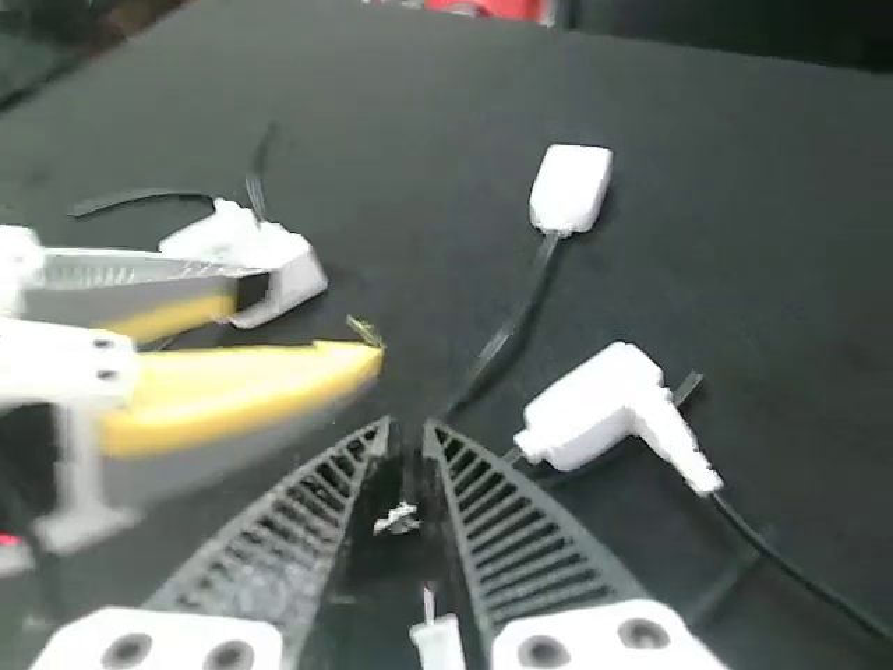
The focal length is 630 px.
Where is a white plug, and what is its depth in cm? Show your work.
Location: (572, 180)
Edges: (535, 180), (603, 197)
Size in the image = sqrt((603 - 535)^2 + (197 - 180)^2) = 70 px
Physical size: about 3.4 cm
Depth = focal length * physical size / size in the image = 630 * 3.4 / 70 = 30.6 cm
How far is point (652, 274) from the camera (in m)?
0.28
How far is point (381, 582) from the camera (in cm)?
22.7
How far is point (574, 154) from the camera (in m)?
0.32
